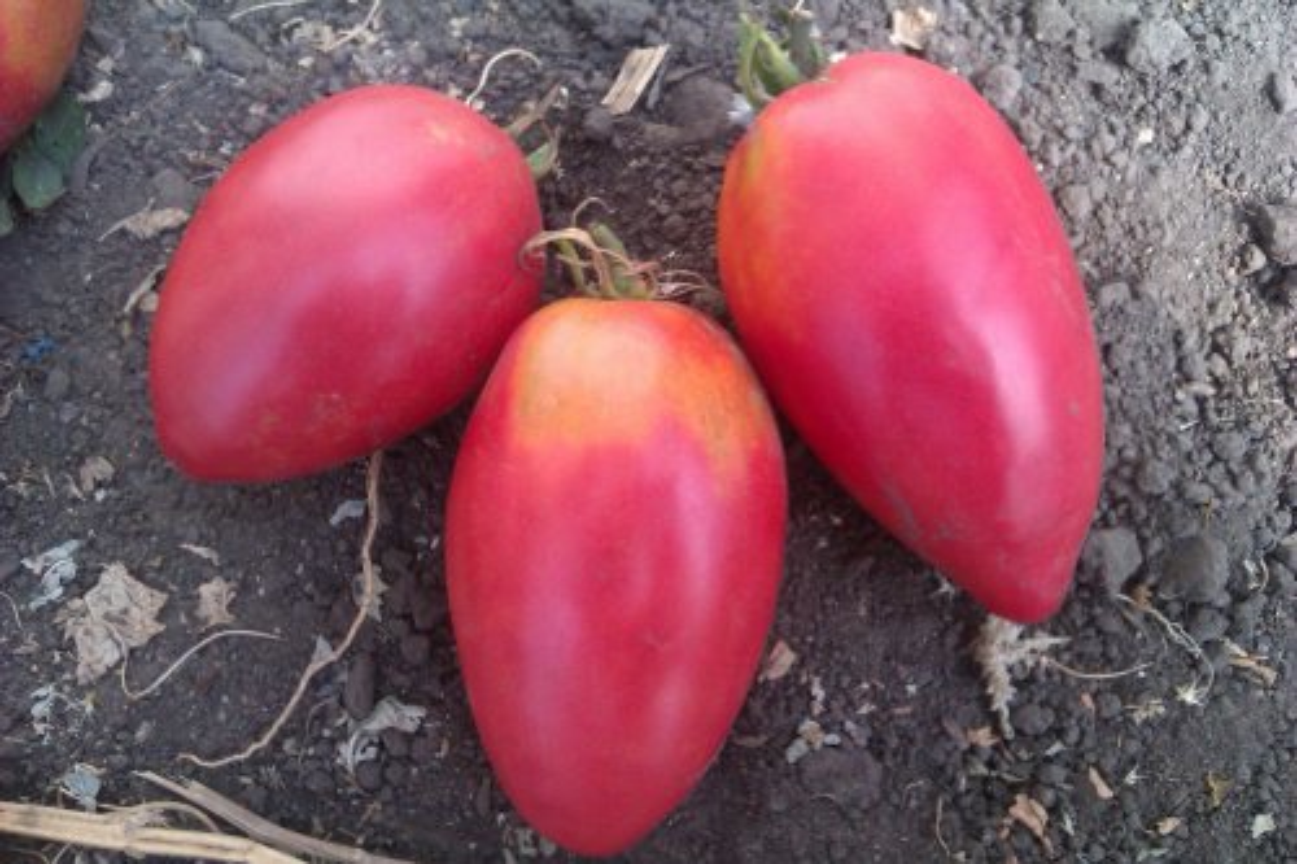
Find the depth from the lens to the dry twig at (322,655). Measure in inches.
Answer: around 17.3 inches
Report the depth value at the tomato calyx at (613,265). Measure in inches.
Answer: around 16.2 inches
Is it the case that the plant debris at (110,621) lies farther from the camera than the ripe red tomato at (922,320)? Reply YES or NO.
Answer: YES
